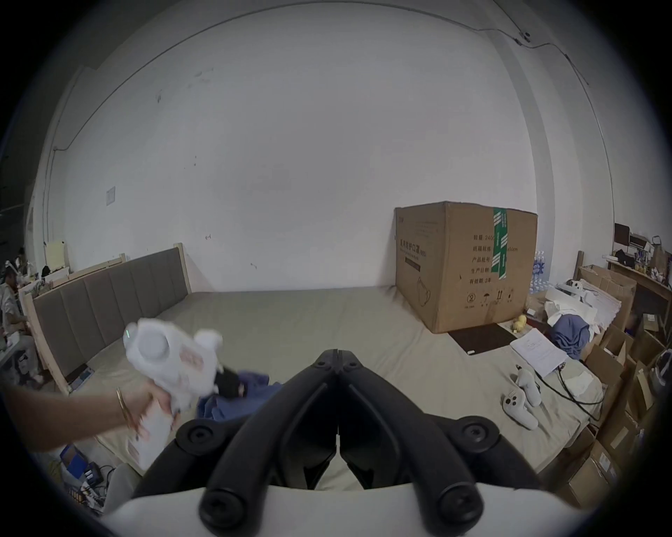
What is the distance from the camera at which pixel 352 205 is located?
1.166 m

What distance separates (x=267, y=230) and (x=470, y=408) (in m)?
1.288

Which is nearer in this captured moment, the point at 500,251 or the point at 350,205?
the point at 500,251

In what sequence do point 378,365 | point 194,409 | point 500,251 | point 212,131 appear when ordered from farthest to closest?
point 212,131
point 500,251
point 378,365
point 194,409

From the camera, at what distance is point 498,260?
0.608m

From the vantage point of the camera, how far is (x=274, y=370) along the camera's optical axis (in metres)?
0.538

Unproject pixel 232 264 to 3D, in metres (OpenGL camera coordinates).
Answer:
(-0.702, 0.034, -1.244)

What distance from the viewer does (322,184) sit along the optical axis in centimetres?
113.2

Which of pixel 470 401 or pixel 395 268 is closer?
pixel 470 401

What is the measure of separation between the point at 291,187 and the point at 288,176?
7.3cm

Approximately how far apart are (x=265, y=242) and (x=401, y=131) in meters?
1.137

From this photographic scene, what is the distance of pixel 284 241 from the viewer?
1213mm

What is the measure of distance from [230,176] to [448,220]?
4.158 ft

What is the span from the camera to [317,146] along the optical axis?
1.072 metres

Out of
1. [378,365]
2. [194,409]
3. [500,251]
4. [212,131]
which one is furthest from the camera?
[212,131]

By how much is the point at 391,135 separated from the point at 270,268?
116.2 centimetres

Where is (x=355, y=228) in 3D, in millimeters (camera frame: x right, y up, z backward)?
(119, 247, -1200)

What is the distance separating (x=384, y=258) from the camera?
1.247 m

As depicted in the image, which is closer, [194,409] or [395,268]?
[194,409]

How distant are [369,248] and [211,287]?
45.57 inches

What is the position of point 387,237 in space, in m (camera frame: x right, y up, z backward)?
(0.329, 0.200, -1.214)

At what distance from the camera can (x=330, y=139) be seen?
1060 millimetres

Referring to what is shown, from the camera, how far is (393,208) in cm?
116.7
